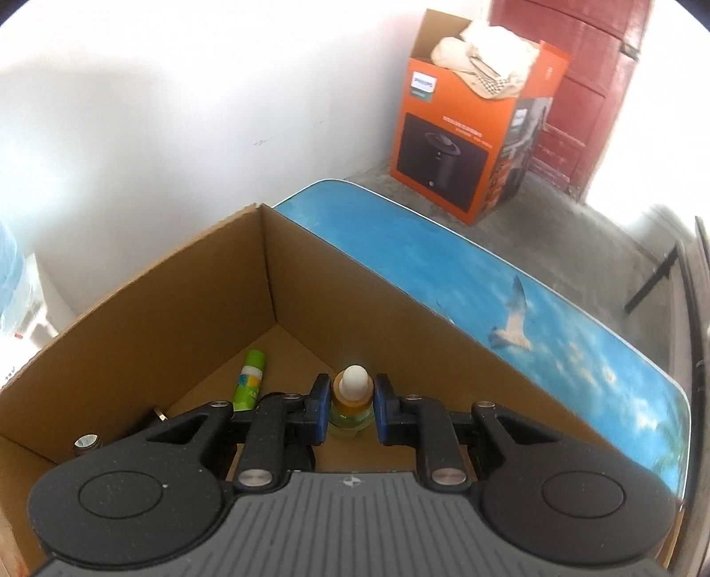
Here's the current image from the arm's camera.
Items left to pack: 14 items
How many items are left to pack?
There are 14 items left to pack.
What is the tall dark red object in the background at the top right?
It is a door.
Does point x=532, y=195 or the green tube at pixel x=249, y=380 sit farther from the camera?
point x=532, y=195
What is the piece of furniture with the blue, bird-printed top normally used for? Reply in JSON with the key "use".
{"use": "putting things on"}
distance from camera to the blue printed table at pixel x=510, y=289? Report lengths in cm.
31.3 cm
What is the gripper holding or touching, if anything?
The gripper is holding a small bottle-like object with a rounded white top.
